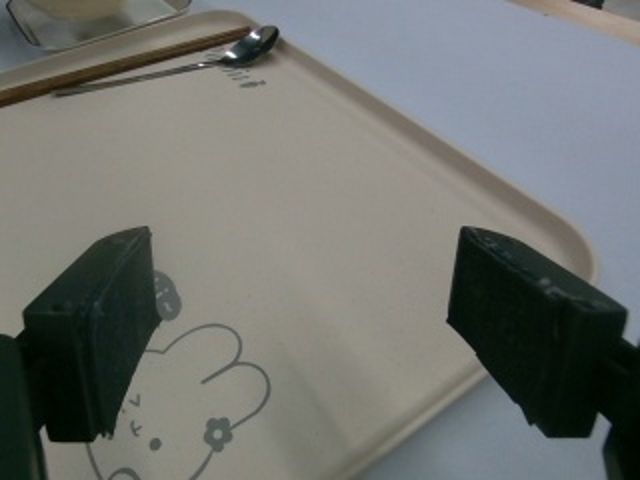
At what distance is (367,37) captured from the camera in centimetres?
38.8

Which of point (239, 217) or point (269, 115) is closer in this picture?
point (239, 217)

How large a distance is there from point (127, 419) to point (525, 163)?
0.254 metres

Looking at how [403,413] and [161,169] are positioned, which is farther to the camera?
[161,169]

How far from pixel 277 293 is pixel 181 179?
0.103 meters

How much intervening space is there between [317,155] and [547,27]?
0.894 ft

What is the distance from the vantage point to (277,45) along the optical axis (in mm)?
358

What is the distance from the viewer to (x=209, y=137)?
0.284 m

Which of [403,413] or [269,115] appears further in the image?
[269,115]

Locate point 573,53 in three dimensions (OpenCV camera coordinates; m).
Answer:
(0.201, -0.150, 0.366)

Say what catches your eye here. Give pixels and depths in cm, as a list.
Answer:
- beige tray [307,201]: 24.4 cm
- metal spoon [249,43]: 34.2 cm

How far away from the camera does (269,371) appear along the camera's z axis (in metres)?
0.177

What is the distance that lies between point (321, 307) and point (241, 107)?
0.578ft

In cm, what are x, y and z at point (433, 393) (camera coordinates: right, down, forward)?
(4.3, 5.9, 17.2)

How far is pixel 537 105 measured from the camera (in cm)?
31.6

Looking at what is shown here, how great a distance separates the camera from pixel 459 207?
24.1cm

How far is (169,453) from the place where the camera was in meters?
0.154

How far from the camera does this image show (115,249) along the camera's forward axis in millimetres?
83
